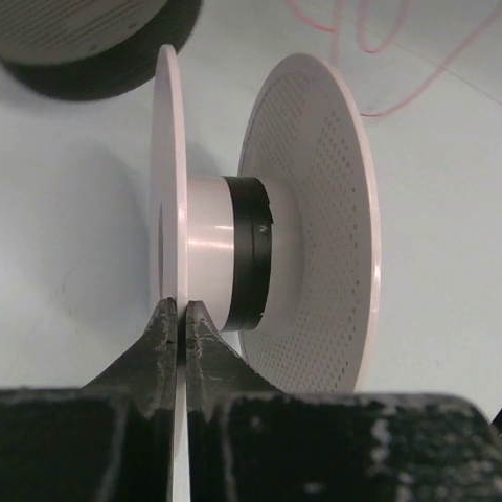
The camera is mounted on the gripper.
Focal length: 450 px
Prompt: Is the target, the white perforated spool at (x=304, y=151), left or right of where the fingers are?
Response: Pretty sure it's right.

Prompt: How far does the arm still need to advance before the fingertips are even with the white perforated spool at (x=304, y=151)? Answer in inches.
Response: 3.0 in from the fingertips.

